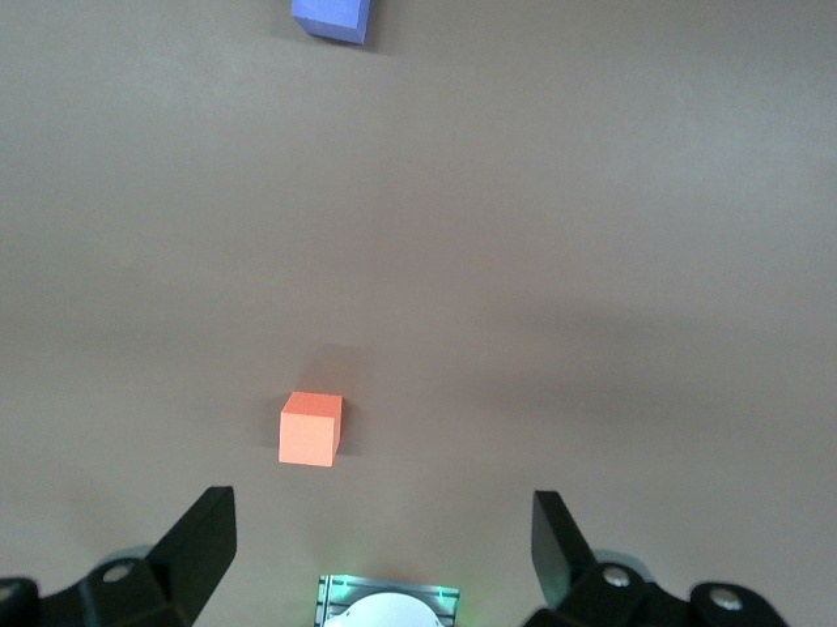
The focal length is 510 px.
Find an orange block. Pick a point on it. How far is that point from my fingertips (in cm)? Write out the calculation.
Where the fingertips would meet: at (388, 499), depth ≈ 16.4 cm
Orange block: at (311, 431), depth ≈ 55.9 cm
Forward = object depth - fingertip depth = 55.9 - 16.4 = 39.5 cm
Right of the fingertips ≈ -11.1 cm
Down from the fingertips ≈ 6.9 cm
Distance = √(forward² + right² + down²) = √(39.5² + (-11.1)² + 6.9²) = 41.6 cm
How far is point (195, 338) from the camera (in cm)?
59.2
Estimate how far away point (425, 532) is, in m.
0.668
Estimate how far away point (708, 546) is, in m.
0.678
